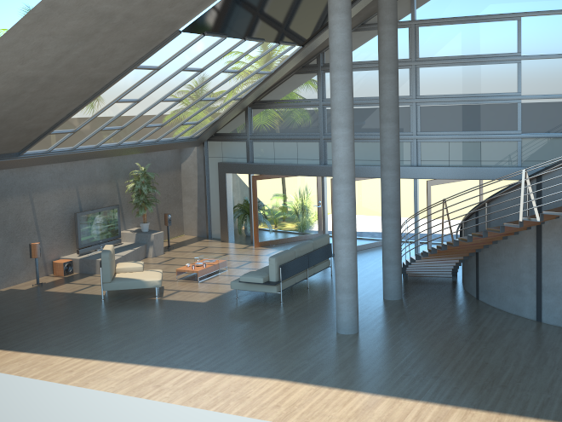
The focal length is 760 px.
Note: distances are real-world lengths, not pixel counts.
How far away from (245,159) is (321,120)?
2.80 metres

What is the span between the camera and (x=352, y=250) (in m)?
12.6

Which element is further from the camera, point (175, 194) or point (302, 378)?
point (175, 194)

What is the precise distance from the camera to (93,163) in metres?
19.3

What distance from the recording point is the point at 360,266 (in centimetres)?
1790

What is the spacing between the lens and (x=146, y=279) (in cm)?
1560

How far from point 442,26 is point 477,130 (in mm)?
2603

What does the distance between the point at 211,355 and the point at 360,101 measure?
353 inches

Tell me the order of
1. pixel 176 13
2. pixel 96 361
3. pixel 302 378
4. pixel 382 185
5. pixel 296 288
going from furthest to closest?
pixel 296 288 → pixel 382 185 → pixel 176 13 → pixel 96 361 → pixel 302 378

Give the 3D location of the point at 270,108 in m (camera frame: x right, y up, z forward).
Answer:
(-0.29, 2.76, 20.33)

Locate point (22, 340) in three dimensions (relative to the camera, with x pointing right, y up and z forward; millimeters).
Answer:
(-4414, -2206, 13135)

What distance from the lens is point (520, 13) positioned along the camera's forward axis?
1673 cm

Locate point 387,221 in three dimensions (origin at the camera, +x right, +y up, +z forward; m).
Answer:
(2.06, -0.20, 14.62)

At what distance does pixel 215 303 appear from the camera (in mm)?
15101

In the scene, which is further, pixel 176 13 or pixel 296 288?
pixel 296 288

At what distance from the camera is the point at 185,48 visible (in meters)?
14.3

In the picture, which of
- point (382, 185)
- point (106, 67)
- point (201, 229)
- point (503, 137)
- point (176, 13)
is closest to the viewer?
point (176, 13)

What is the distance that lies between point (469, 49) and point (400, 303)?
657cm

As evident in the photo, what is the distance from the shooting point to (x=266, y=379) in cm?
1085

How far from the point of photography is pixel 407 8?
1787 cm

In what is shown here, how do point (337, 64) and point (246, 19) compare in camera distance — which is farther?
point (246, 19)

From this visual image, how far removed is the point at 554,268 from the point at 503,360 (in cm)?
229

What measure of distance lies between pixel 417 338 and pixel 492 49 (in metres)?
7.94
